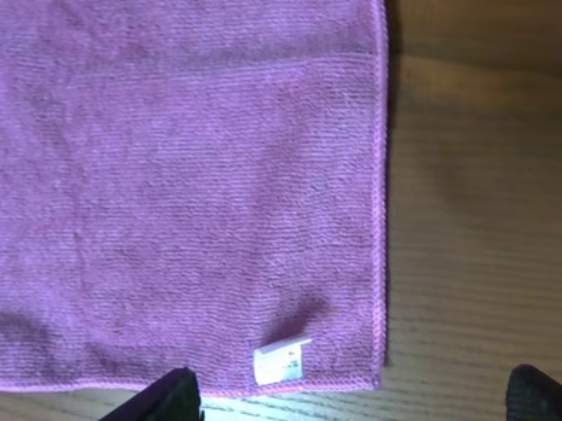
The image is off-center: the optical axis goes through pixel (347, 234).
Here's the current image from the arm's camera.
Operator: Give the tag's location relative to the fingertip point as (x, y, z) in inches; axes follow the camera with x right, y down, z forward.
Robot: (-1.2, 0.7, 4.1)
